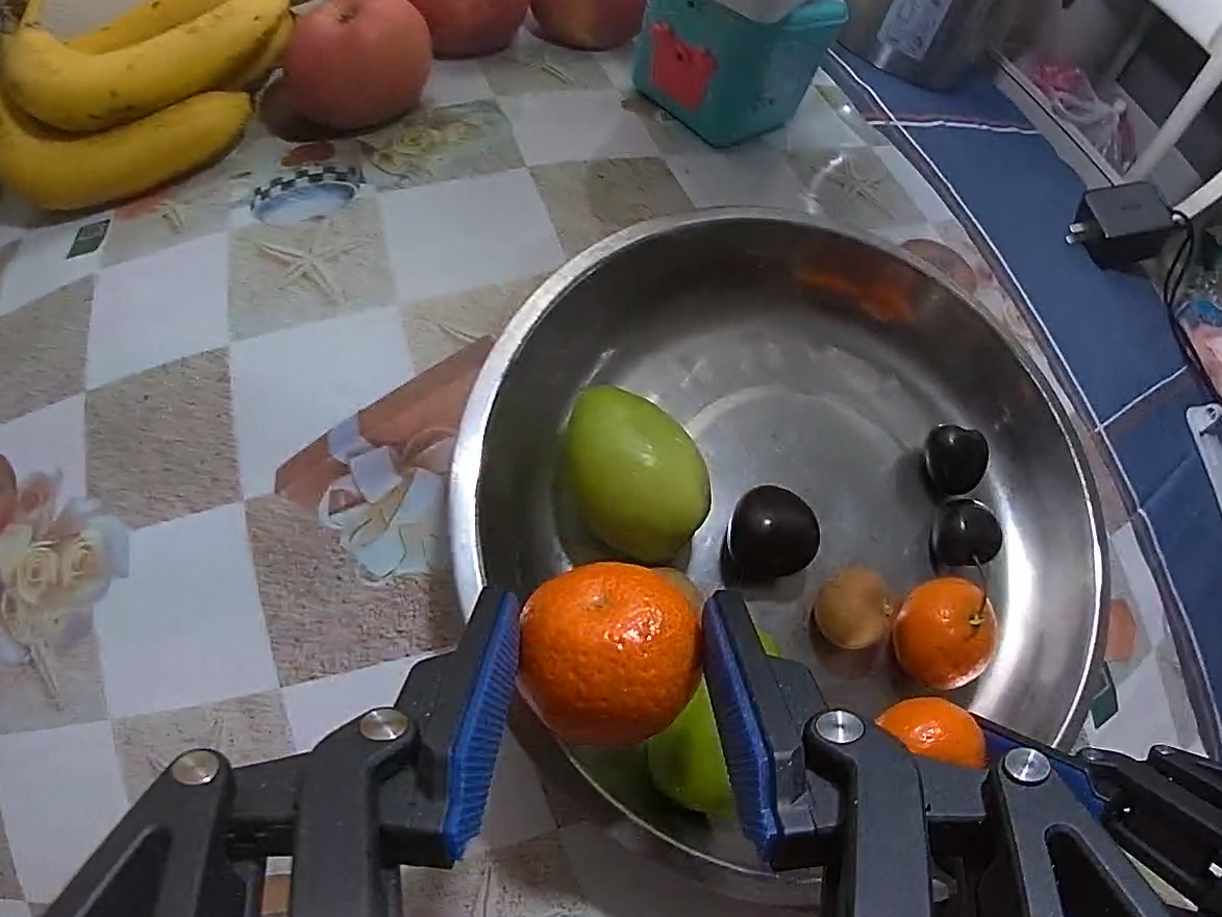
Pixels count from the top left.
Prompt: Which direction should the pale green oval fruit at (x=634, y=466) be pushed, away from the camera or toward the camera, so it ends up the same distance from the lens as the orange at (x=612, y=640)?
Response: toward the camera

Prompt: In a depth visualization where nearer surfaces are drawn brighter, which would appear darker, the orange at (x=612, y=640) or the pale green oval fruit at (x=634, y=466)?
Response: the pale green oval fruit

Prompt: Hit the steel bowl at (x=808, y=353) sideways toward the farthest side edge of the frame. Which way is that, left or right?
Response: left

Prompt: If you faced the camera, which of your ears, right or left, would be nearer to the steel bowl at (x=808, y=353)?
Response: left

